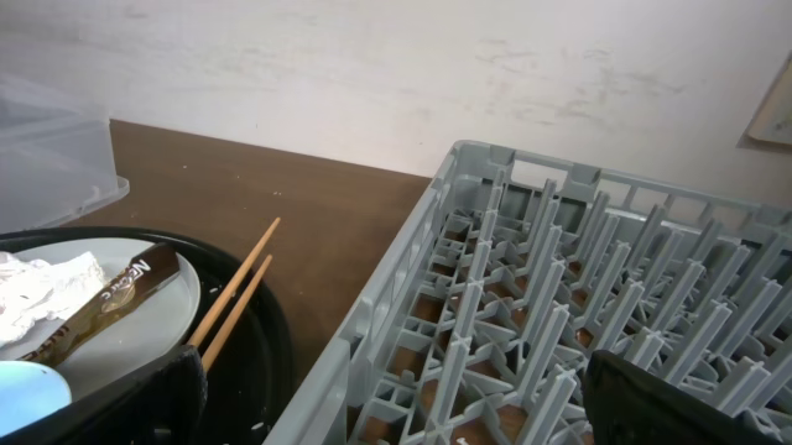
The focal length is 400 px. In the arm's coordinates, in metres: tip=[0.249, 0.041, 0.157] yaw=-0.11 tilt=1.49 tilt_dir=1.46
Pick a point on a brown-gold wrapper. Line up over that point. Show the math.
Brown-gold wrapper: at (118, 287)
Spot straight below the gripper: below the image
Gap right in the image ≈ -0.189 m
Gap up in the image ≈ 0.164 m
Image right, in the arm's axes = (cos(yaw), sin(yaw)) = (cos(-0.11), sin(-0.11)) = (0.994, -0.110)
Image up, in the arm's axes = (-sin(yaw), cos(yaw)) = (0.110, 0.994)
Move = gap right × image right + gap up × image up = -0.189 × (0.994, -0.110) + 0.164 × (0.110, 0.994) = (-0.170, 0.184) m
Goal = tip + move = (0.249, 0.041) + (-0.170, 0.184) = (0.079, 0.225) m
Length of the move = √((-0.170)² + 0.184²) = 0.251 m
Already lined up (within 0.02 m)? 0.251 ≥ 0.02, so no
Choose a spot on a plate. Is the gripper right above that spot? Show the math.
Plate: at (155, 326)
Spot straight below the gripper: below the image
Gap right in the image ≈ -0.164 m
Gap up in the image ≈ 0.158 m
Image right, in the arm's axes = (cos(yaw), sin(yaw)) = (cos(-0.11), sin(-0.11)) = (0.994, -0.110)
Image up, in the arm's axes = (-sin(yaw), cos(yaw)) = (0.110, 0.994)
Move = gap right × image right + gap up × image up = -0.164 × (0.994, -0.110) + 0.158 × (0.110, 0.994) = (-0.146, 0.175) m
Goal = tip + move = (0.249, 0.041) + (-0.146, 0.175) = (0.103, 0.216) m
Length of the move = √((-0.146)² + 0.175²) = 0.228 m
Lined up (within 0.02 m)? 0.228 ≥ 0.02, so no
